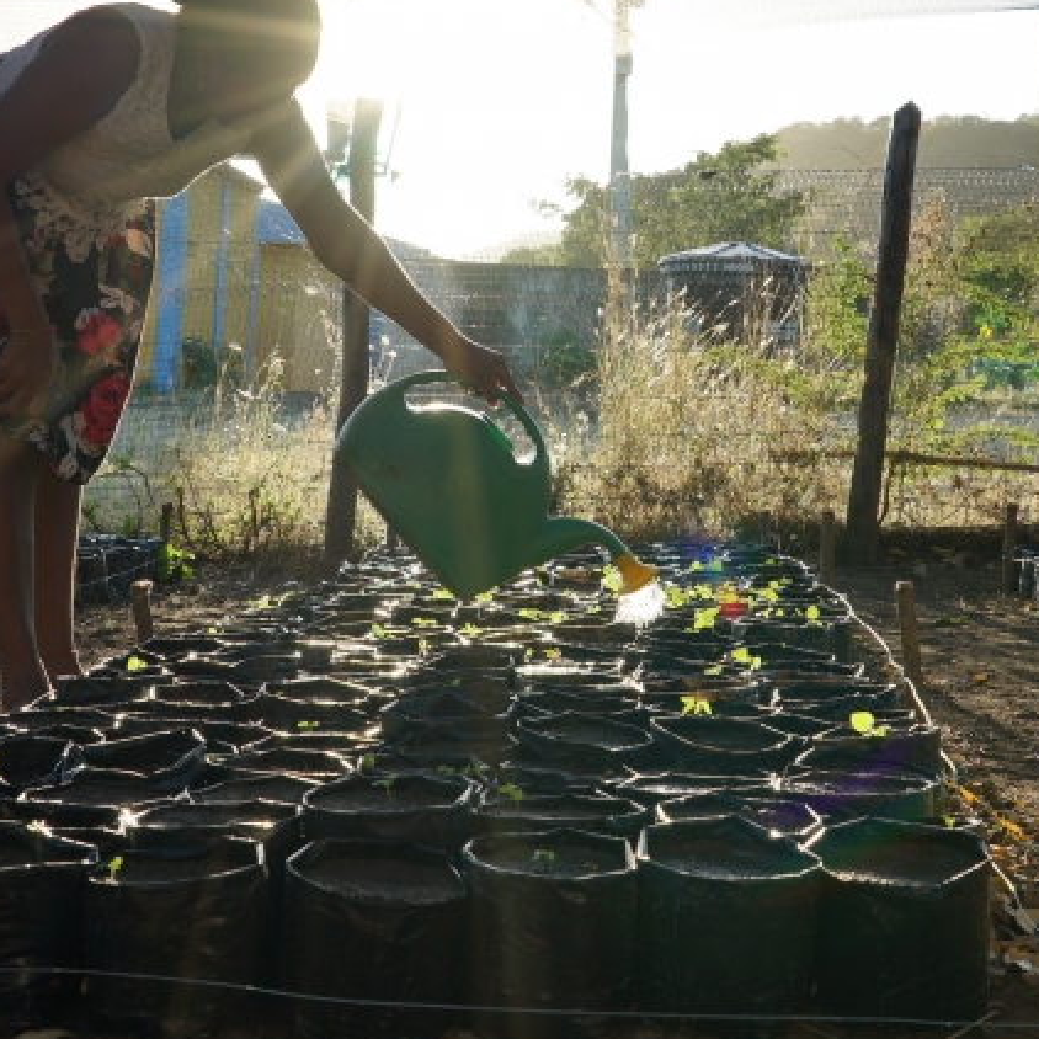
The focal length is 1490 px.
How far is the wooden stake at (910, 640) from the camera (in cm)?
354.8
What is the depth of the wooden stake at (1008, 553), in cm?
552.7
